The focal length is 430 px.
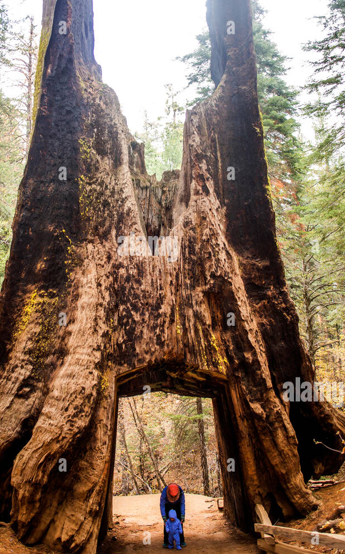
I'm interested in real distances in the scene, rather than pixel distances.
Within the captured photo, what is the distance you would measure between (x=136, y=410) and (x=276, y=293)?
436 inches

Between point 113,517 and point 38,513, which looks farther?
point 113,517

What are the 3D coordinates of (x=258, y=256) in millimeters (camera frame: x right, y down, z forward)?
(1809, -436, 9119)

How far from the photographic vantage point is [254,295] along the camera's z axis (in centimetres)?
892

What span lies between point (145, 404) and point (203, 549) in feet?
44.7

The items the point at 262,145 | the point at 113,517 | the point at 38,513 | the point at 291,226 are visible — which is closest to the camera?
the point at 38,513

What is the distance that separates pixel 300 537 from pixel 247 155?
285 inches

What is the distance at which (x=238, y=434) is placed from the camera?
8016 millimetres

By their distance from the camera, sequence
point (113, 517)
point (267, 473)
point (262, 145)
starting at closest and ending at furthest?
point (267, 473) < point (262, 145) < point (113, 517)

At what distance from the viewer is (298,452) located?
27.1 ft

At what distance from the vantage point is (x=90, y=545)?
6406 millimetres

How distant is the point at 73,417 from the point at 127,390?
14.0 feet

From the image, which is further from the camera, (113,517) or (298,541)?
(113,517)

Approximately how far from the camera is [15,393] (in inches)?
264

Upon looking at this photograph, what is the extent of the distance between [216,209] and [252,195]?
97 cm

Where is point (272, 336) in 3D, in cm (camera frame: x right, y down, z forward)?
(199, 118, 864)

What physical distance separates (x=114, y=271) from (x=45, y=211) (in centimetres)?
177

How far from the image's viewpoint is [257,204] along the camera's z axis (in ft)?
30.4

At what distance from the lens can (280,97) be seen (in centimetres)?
1664

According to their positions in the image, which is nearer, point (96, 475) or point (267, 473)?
point (96, 475)

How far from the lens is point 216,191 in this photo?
30.7 feet

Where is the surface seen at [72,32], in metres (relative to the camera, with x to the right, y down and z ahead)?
(-2.12, -5.16, 8.84)

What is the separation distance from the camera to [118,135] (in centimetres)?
915
